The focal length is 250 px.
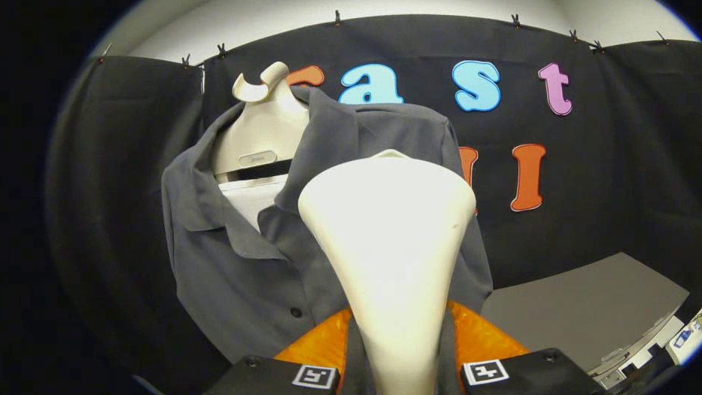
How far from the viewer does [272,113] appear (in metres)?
0.278

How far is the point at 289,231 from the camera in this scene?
261 mm

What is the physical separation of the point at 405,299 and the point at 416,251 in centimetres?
2.6

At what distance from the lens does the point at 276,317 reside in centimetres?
30.0

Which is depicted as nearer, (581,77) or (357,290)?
(357,290)

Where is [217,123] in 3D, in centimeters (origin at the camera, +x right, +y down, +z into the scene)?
(-19.6, -11.8, 29.8)

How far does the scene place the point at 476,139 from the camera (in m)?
0.871

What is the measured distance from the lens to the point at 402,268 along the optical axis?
0.105 metres

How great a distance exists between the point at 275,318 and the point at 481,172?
935 mm

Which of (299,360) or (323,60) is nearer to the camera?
(299,360)

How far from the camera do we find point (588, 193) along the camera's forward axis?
2.648 ft

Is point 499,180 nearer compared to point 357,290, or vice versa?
point 357,290

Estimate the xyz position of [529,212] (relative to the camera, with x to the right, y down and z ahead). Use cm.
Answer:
(80.3, 7.6, 90.8)

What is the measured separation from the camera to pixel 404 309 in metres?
0.100

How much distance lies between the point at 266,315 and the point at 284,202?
20.3cm

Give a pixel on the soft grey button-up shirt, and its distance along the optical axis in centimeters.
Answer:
[235, 261], 28.3 centimeters

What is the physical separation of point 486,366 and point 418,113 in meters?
0.270

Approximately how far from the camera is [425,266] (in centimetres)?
10.5
